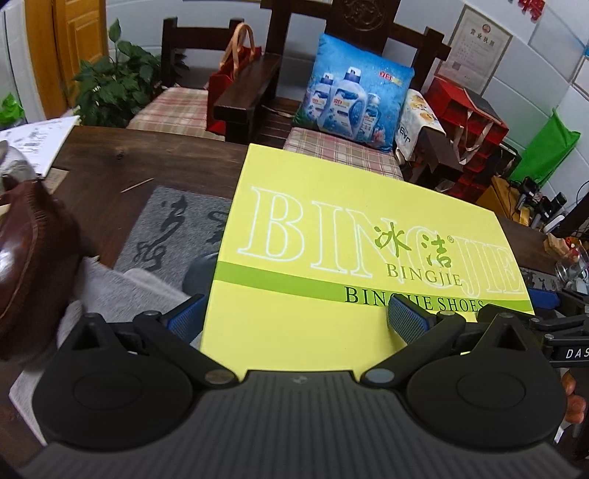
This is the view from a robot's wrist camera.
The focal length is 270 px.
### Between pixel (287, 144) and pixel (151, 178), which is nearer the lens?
pixel (151, 178)

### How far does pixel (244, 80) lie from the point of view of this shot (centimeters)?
77.5 cm

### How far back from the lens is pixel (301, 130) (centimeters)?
100.8 cm

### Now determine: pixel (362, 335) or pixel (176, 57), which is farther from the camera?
pixel (176, 57)

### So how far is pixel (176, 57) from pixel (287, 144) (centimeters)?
83.5 cm

